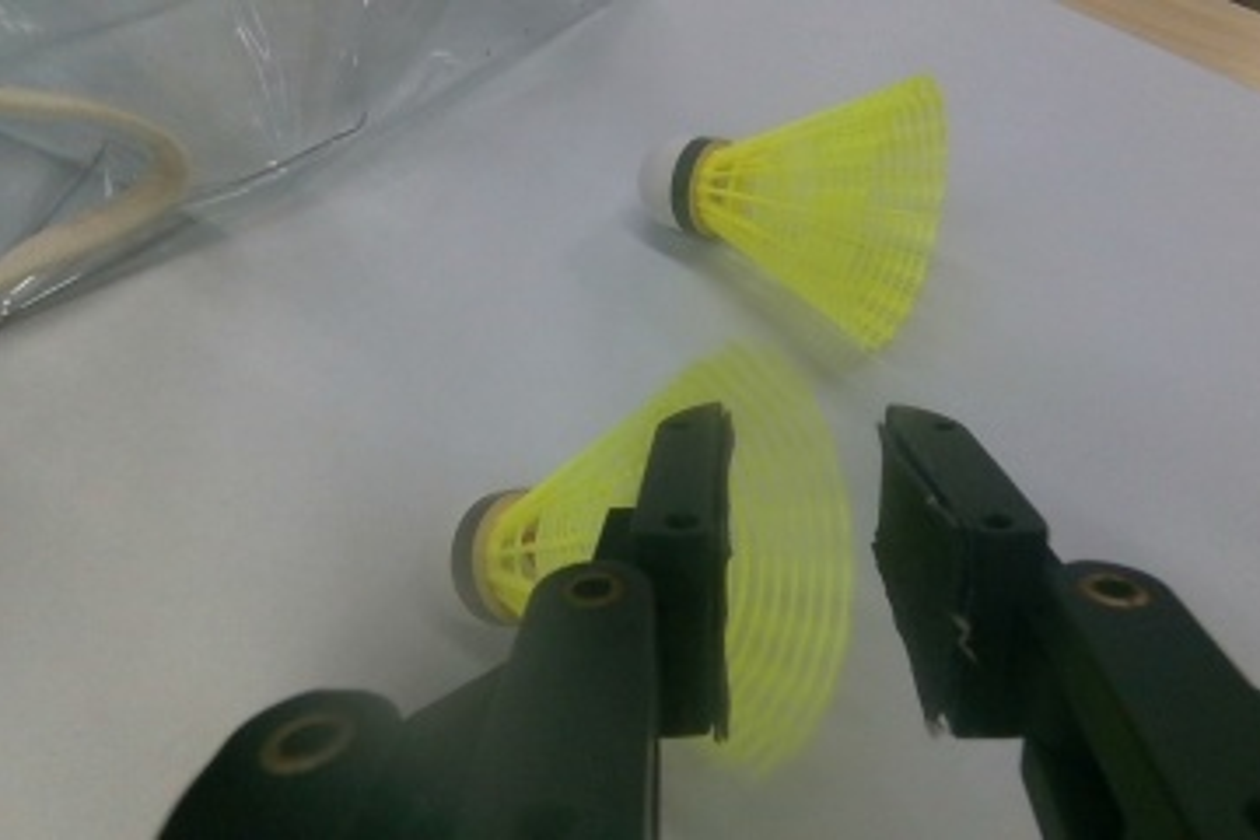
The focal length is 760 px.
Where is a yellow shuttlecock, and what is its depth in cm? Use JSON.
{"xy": [817, 194], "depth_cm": 17.7}
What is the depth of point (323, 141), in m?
0.23
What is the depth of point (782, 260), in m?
0.19
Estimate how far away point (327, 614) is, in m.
0.16
